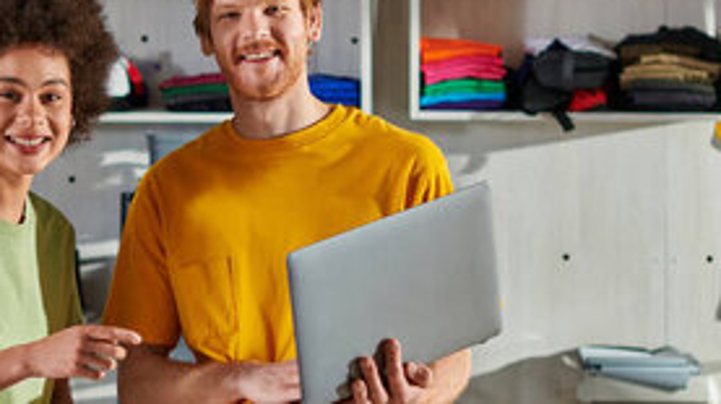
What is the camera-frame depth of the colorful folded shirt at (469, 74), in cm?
299.6
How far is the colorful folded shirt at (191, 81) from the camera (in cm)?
302.1
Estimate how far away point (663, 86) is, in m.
2.918
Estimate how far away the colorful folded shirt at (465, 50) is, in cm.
301.8
